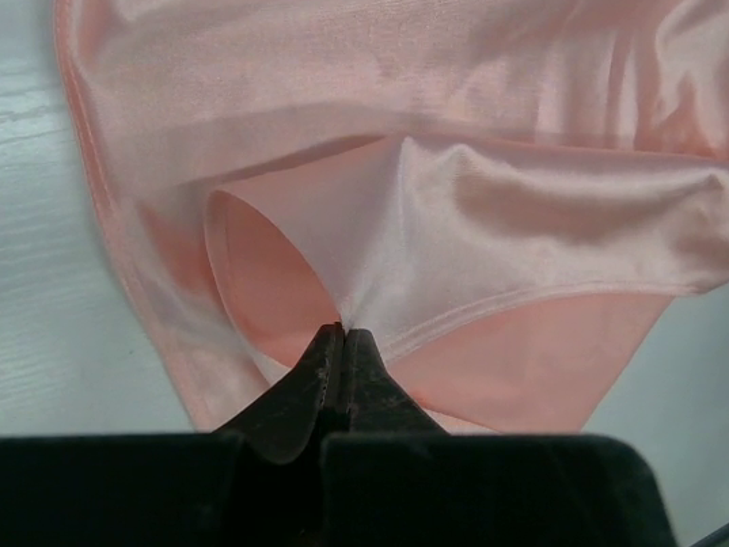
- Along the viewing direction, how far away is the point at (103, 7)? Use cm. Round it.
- approx. 17 cm
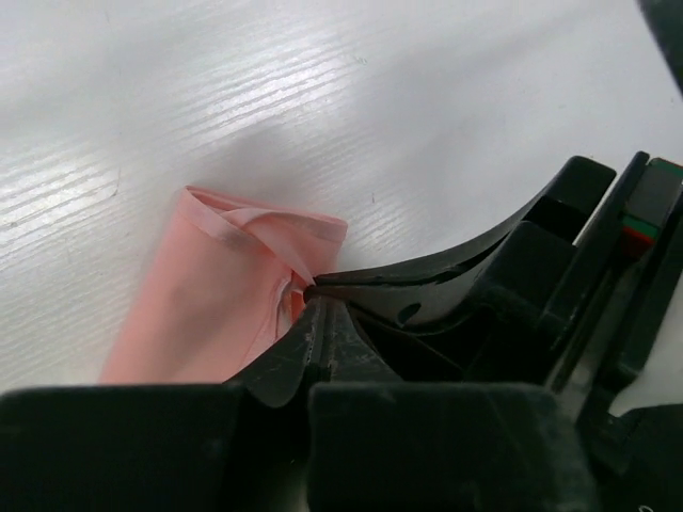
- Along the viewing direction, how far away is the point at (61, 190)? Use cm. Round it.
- approx. 16 cm
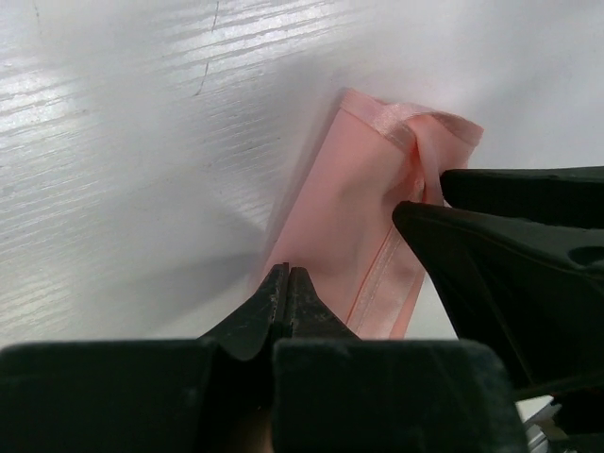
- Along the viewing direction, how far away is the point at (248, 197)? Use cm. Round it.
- approx. 15 cm
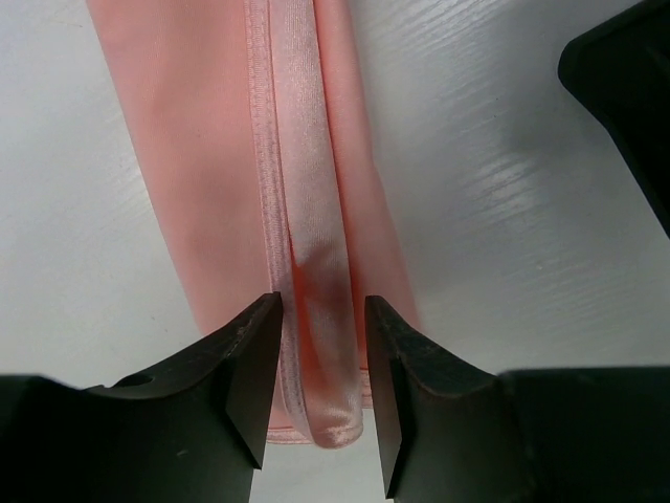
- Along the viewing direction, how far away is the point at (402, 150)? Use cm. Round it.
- approx. 16 cm
